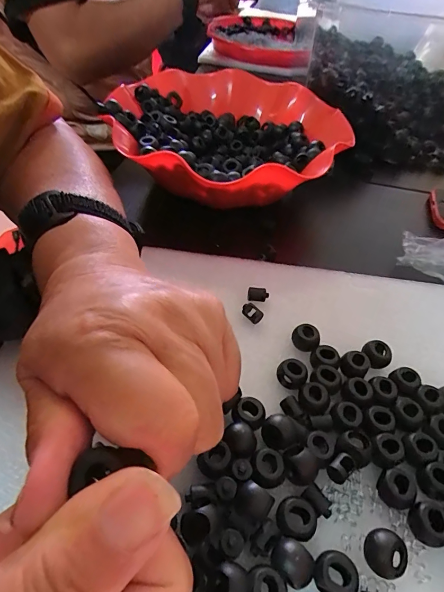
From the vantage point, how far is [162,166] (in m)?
0.30

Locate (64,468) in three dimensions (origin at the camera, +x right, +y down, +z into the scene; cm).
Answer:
(-4.2, 4.6, 9.7)

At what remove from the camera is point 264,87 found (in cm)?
42.8

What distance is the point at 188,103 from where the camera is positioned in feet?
1.34

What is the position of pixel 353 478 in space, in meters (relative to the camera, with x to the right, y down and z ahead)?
(0.066, 0.091, 0.184)

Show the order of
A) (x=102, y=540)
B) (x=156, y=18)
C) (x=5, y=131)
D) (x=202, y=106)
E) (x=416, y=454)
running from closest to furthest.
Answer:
(x=102, y=540) < (x=416, y=454) < (x=5, y=131) < (x=202, y=106) < (x=156, y=18)

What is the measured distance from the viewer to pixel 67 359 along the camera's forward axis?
11.4 centimetres

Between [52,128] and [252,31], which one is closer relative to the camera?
[52,128]

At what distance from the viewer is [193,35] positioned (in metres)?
0.56

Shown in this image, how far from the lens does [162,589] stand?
9.7cm

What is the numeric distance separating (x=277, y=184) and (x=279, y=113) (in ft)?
0.63

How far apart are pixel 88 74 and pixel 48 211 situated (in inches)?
15.71

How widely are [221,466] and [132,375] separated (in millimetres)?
91

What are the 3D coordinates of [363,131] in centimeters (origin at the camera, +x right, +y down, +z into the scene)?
(16.2, -18.8, 41.9)

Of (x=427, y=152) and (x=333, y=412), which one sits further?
(x=427, y=152)

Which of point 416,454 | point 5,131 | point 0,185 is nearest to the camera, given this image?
point 416,454

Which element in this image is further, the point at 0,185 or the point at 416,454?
the point at 0,185

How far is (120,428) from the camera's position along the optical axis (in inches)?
4.01

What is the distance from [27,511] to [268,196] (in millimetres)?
286

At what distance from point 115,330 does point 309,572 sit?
0.13m

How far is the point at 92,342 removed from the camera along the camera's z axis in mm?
113

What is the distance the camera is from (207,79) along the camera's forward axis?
0.41 metres
